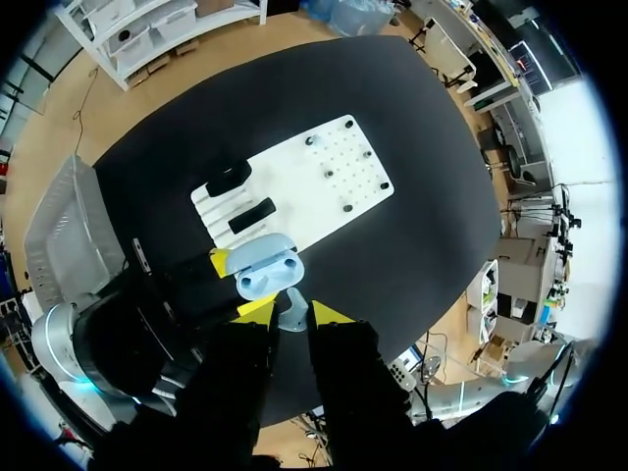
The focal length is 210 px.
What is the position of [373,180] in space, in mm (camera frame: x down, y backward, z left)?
(-82, -325, -120)

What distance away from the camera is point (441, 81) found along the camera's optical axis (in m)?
0.38

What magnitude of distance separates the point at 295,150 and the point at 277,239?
21.5 cm

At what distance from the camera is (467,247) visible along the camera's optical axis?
1.265 feet

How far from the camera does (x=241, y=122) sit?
0.29m

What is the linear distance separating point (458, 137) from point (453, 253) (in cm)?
29.5

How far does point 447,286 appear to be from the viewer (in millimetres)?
376

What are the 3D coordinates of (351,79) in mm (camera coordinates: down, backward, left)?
(-294, -324, -99)

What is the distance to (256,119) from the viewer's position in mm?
297

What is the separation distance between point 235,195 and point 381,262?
0.26 metres

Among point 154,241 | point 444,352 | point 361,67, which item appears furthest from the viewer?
point 444,352

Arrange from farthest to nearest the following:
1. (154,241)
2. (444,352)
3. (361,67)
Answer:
(444,352), (361,67), (154,241)

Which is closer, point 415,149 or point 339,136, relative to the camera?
point 339,136

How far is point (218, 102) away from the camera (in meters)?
0.28

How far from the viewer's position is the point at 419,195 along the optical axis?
13.86 inches

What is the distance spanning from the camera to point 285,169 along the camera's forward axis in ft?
0.98

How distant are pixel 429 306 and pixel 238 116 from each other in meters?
0.52

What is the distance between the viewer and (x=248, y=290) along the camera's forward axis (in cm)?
13.8

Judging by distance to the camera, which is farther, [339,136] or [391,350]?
[391,350]

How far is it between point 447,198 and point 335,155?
276 millimetres

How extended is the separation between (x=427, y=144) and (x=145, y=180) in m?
0.54

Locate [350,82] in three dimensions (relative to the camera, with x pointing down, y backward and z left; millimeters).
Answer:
(-285, -323, -96)

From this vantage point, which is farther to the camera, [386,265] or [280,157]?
[386,265]
